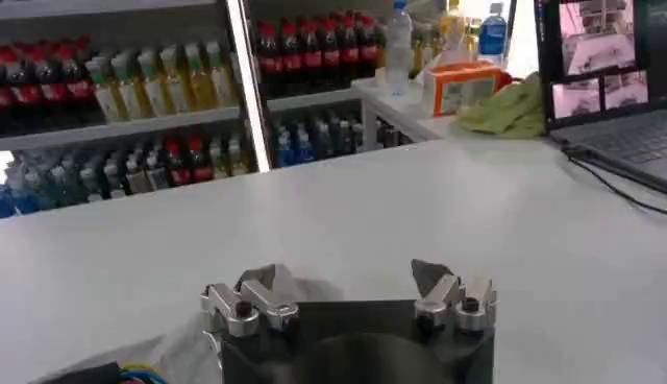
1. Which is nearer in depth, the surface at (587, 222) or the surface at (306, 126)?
surface at (587, 222)
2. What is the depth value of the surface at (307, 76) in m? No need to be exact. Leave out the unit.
1.2
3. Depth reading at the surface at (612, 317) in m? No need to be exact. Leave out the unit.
0.3
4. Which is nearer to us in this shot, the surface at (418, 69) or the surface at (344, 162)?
surface at (344, 162)
